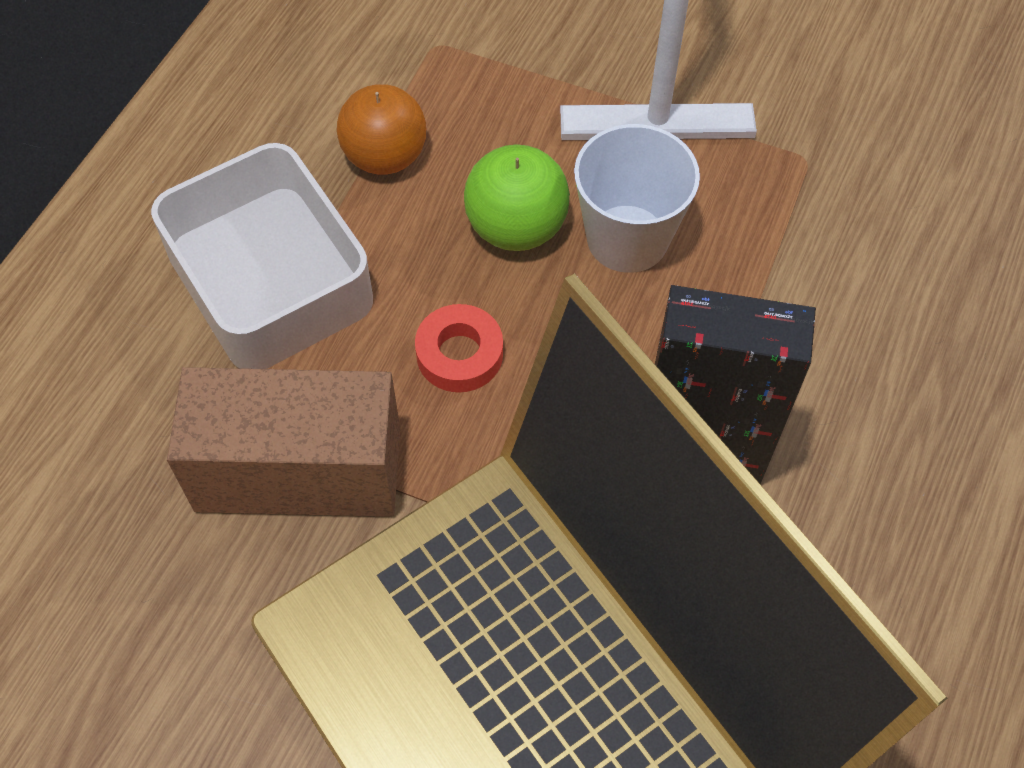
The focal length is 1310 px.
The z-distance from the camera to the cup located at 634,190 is 40.5 inches.
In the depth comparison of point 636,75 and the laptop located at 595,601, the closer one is the laptop located at 595,601.
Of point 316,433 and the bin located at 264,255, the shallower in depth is point 316,433.
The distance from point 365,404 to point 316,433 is 1.5 inches.
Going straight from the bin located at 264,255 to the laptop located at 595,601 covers 14.9 inches.
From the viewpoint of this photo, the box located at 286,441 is 33.4 inches away.
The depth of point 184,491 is 34.9 inches.
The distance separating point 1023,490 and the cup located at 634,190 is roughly 14.4 inches.
